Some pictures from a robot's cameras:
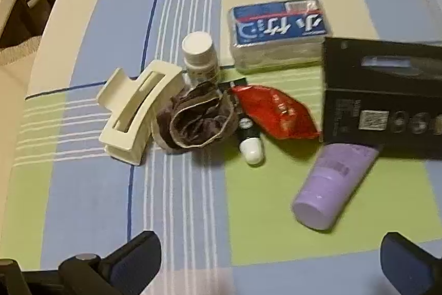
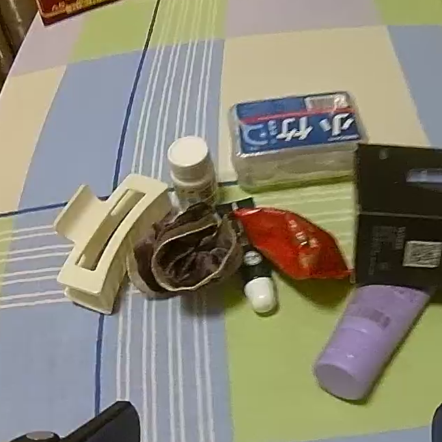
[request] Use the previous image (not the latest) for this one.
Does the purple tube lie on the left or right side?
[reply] Right
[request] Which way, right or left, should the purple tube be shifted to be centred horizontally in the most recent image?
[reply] Left
